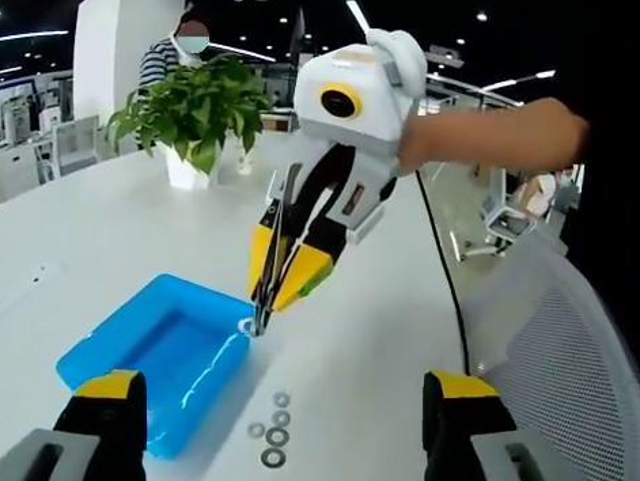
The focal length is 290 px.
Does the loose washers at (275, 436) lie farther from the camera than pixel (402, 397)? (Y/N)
N
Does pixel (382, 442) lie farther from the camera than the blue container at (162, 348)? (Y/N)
N
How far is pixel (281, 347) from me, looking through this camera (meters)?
0.289 meters
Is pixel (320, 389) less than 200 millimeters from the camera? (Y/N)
N
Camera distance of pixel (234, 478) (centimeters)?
15.5 centimeters
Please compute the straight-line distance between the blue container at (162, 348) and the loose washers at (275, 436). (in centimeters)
14.8 centimeters
